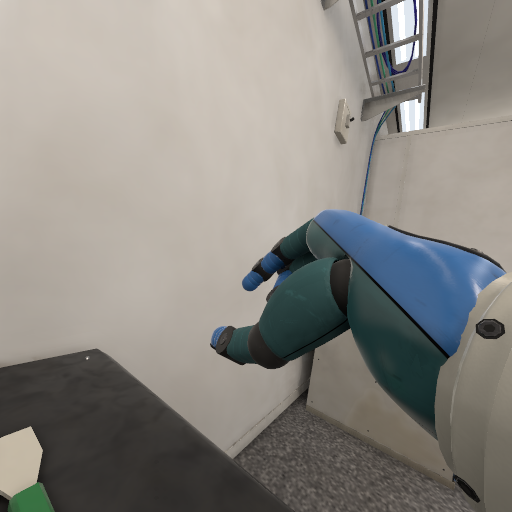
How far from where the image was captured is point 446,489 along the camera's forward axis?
94.2 centimetres

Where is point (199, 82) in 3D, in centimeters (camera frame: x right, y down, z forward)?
(-14.4, -44.3, 59.2)

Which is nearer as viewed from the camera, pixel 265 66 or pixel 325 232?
pixel 325 232

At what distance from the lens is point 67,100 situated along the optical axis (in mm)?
389

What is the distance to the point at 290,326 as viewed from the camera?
0.089m

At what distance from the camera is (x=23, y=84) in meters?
0.347

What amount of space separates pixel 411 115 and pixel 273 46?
7.865ft

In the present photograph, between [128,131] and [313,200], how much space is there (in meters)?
0.980

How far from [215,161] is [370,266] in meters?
0.675

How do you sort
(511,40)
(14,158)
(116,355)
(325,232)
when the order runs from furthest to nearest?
1. (511,40)
2. (116,355)
3. (14,158)
4. (325,232)

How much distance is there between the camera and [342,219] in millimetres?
106

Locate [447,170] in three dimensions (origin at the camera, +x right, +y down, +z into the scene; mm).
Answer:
(1617, -722, 1955)

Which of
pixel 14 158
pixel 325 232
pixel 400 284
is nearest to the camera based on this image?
pixel 400 284

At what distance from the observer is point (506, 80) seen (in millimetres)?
1896

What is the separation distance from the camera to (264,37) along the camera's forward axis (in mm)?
772

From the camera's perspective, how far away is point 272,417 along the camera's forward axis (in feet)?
3.837

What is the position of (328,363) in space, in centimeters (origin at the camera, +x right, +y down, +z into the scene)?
(39.8, 58.9, 127.0)

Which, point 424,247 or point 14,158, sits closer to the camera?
point 424,247

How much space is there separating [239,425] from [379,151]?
252.0cm

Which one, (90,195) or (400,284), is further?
(90,195)

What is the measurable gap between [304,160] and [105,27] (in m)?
0.865

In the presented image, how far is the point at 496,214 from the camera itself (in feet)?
5.772

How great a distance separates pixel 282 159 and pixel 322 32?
71.3cm
